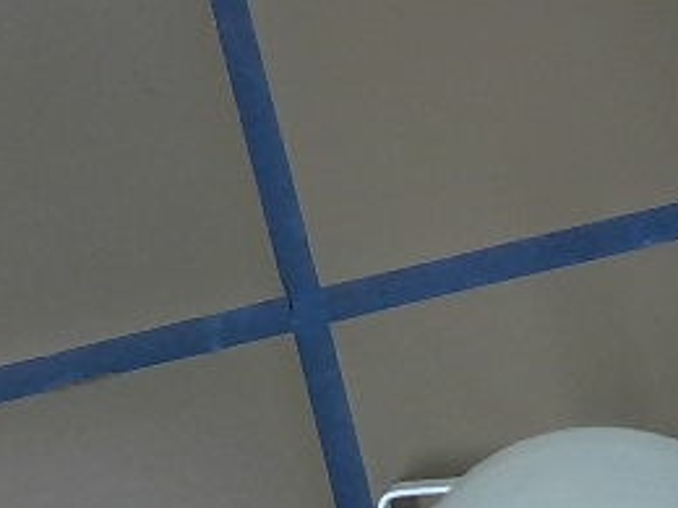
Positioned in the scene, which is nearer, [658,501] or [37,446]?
[658,501]

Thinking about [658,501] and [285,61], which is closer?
[658,501]

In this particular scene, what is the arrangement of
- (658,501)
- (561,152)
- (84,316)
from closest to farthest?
(658,501) < (561,152) < (84,316)

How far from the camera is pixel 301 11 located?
0.337 metres

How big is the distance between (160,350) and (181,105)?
67 mm

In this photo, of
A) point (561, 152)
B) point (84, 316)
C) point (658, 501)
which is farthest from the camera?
point (84, 316)

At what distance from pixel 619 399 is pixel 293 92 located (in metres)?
0.122

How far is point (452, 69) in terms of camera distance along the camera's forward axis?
0.330 m

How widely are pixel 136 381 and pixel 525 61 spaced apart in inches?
5.42

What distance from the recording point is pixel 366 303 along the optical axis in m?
0.331

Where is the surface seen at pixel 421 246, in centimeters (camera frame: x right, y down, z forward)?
(2.2, -0.2, 32.9)

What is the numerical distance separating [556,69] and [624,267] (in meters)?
0.057

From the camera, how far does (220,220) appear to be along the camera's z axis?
33.9cm

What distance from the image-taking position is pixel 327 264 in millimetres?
333

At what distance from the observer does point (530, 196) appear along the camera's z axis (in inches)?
12.78

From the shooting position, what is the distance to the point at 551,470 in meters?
0.154

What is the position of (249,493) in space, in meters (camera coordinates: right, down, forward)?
(-0.024, 0.066, 0.335)

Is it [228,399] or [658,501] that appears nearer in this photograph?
[658,501]

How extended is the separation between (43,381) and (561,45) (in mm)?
169

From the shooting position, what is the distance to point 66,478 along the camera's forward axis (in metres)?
0.344

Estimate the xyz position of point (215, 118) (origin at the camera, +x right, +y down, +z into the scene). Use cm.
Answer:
(-3.3, -3.7, 34.0)

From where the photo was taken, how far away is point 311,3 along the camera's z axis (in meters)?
0.337
